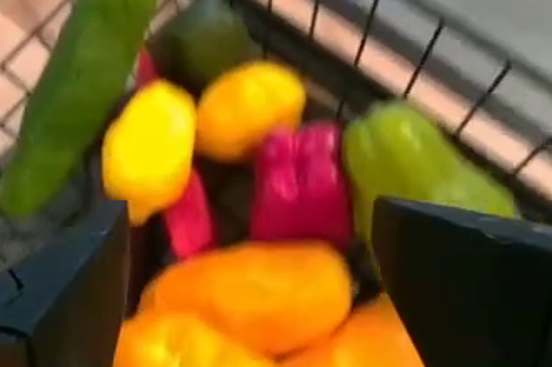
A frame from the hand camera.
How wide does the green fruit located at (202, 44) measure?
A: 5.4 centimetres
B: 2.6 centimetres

A

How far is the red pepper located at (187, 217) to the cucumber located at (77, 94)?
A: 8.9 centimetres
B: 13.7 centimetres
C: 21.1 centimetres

A

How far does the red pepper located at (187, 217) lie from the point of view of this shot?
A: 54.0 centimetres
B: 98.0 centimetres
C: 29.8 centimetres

C

